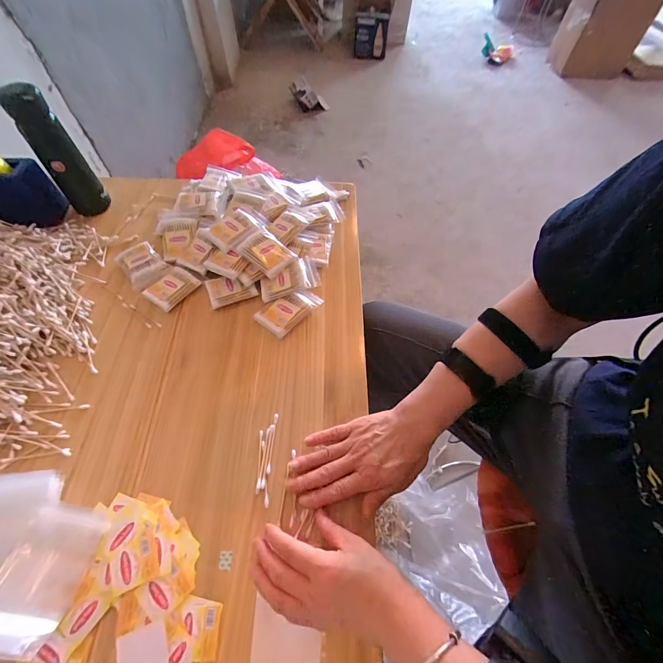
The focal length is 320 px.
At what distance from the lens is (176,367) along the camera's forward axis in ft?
1.535

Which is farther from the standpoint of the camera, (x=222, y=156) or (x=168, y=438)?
(x=222, y=156)

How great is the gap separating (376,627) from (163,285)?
1.742ft

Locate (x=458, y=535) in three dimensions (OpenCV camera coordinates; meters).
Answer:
(0.296, 0.477, 0.758)

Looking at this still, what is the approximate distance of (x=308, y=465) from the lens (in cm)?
38.8

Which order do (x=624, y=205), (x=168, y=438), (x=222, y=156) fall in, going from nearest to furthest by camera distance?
(x=624, y=205) < (x=168, y=438) < (x=222, y=156)

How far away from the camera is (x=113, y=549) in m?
0.346

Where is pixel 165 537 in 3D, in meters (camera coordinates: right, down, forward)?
(-0.181, 0.226, 0.354)

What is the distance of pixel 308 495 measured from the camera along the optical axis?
37.1cm

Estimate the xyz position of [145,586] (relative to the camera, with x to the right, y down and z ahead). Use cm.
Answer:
(-19.1, 26.1, 33.2)

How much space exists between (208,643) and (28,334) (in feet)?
1.488

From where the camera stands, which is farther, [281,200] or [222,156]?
[222,156]

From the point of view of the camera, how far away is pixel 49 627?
1.006 ft

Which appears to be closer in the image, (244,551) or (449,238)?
(244,551)

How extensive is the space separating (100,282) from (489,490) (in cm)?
70.9

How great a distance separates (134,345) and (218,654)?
391mm

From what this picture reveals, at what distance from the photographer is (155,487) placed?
389 millimetres

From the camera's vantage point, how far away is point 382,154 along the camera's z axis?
5.850 ft

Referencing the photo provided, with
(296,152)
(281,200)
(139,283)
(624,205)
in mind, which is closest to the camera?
(624,205)

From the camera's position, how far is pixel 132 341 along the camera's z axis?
496 mm

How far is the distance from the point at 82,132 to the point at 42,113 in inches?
26.15

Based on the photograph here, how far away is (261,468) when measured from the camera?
39.8 centimetres

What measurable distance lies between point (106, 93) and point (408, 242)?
1324 millimetres
